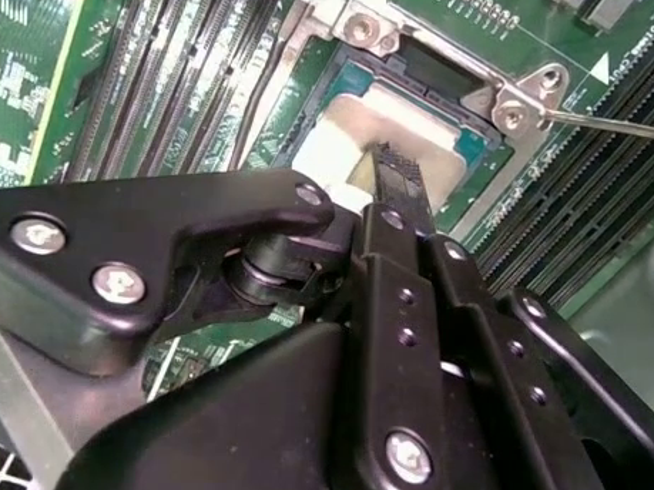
Which has the larger depth value, the surface at x=258, y=40 or the surface at x=175, y=405?
Answer:
the surface at x=258, y=40
Which has the larger depth value, the surface at x=418, y=240 or the surface at x=473, y=249?
Answer:
the surface at x=473, y=249
Which has the larger depth value, the surface at x=136, y=331 or the surface at x=607, y=457?
Answer:
the surface at x=607, y=457
The surface at x=418, y=240 and the surface at x=607, y=457: distance?
Answer:
57 mm
How far would I have to move to get from the surface at x=175, y=405 to the surface at x=473, y=249 in a straight line?
Answer:
132 mm
distance camera the surface at x=365, y=83
Answer:
144 mm
